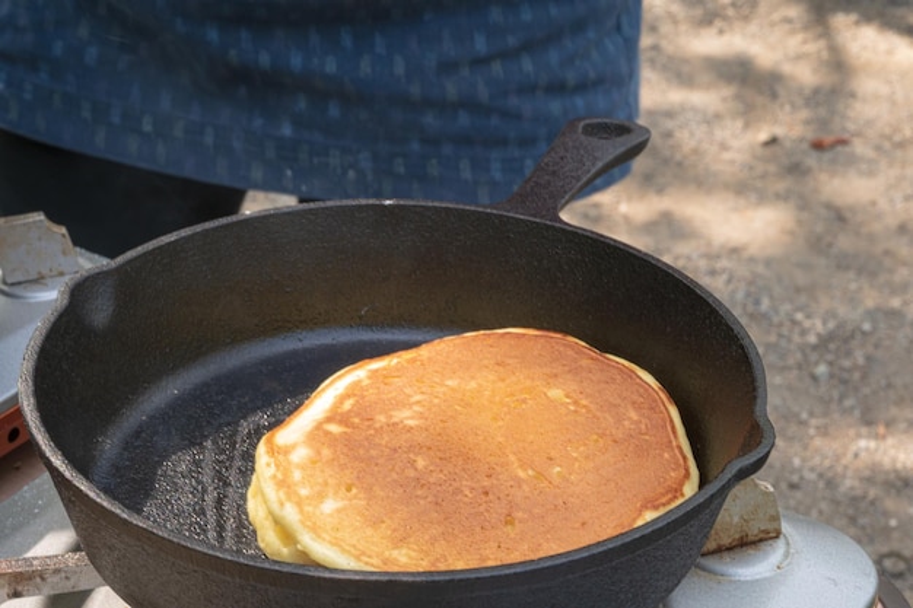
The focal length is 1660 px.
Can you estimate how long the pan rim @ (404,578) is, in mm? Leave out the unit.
236
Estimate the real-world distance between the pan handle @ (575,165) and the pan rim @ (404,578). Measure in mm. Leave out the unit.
246
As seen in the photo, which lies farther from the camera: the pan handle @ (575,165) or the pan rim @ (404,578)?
pan handle
